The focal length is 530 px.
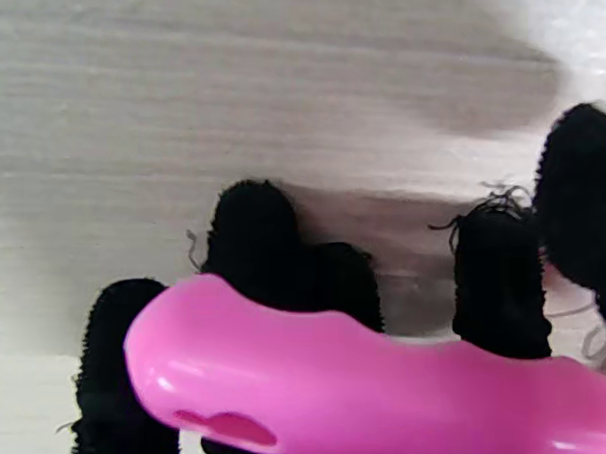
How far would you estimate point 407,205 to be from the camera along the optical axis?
112mm

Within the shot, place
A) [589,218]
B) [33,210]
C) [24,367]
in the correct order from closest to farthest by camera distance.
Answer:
[589,218]
[33,210]
[24,367]

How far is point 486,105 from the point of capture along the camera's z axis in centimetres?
9.6

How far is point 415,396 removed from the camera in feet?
0.245

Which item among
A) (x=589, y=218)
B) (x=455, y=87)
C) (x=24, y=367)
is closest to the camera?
(x=589, y=218)

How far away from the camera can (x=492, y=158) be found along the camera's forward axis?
0.103 metres

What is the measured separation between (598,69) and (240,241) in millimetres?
73

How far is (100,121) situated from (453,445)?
0.268 feet

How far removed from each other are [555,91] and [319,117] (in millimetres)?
44

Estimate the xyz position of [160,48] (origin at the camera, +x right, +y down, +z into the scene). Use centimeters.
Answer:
(-2.2, -2.9, 9.3)

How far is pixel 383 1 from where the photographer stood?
85 mm

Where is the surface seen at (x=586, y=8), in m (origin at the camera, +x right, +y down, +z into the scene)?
(0.047, -0.036, 0.083)

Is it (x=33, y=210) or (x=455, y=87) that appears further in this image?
(x=33, y=210)

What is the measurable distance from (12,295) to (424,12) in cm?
11.1

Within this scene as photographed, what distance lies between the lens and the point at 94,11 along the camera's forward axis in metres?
0.090

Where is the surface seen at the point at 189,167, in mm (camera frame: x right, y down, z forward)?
(-21, -11, 108)

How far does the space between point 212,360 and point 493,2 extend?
2.78 inches

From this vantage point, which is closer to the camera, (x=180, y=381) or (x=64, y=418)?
(x=180, y=381)

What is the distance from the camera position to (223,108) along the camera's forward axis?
10.0 centimetres

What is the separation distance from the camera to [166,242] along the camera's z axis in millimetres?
122

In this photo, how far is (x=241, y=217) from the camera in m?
0.106

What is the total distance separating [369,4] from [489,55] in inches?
0.89

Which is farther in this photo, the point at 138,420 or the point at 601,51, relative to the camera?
the point at 138,420
